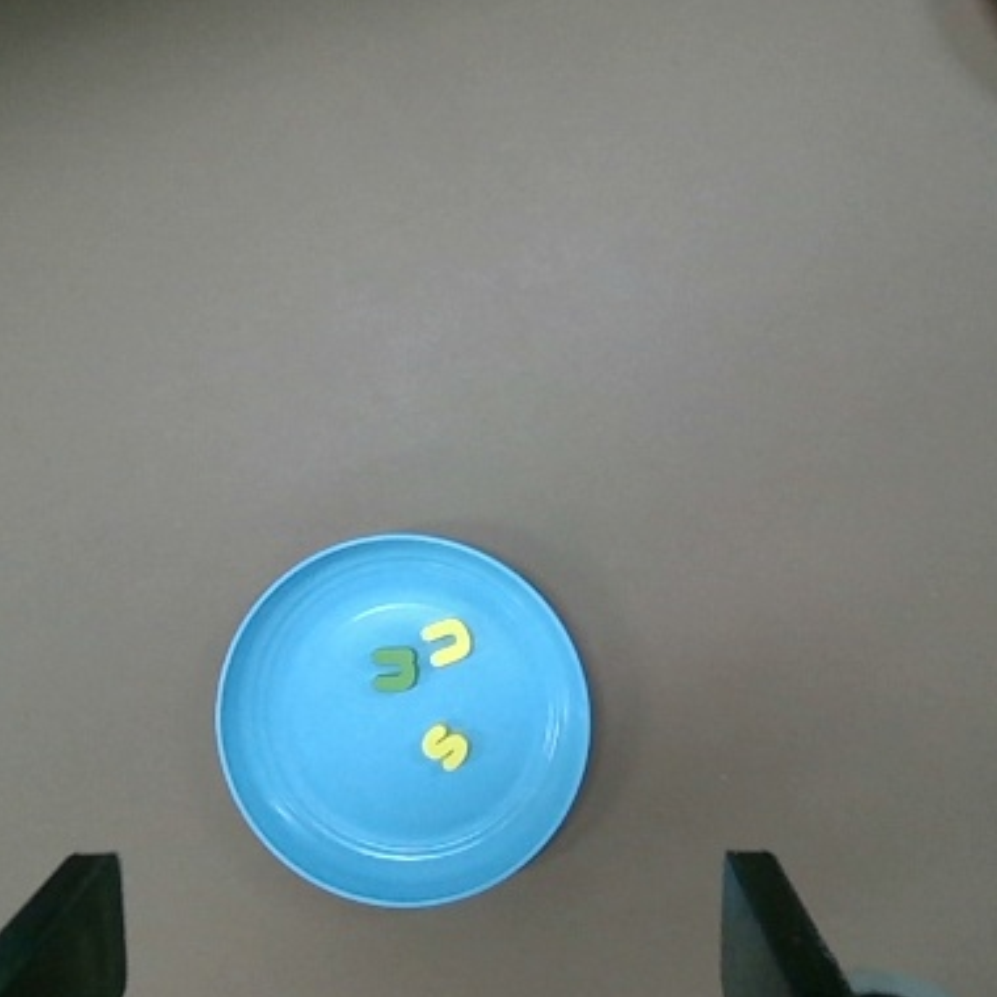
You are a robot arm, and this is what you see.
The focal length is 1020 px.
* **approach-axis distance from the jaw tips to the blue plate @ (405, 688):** 38.1 cm
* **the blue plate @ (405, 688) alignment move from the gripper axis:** Left by 3.7 cm and down by 8.0 cm
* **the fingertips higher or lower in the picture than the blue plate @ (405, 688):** Lower
